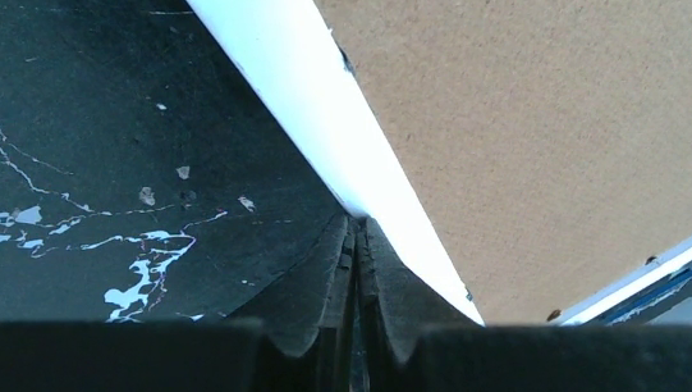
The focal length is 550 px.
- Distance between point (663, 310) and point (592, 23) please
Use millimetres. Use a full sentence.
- In the real scene, point (663, 310) and point (592, 23) are separated by 372 mm, point to point.
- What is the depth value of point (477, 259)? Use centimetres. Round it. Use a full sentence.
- From the lens, point (477, 259) is about 20 cm away.
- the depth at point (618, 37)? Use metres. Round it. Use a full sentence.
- In this image, the depth of point (618, 37) is roughly 0.14 m.
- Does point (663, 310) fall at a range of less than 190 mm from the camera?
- nope
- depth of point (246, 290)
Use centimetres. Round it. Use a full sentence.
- The camera sees point (246, 290) at a depth of 20 cm.
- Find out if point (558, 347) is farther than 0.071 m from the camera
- nope
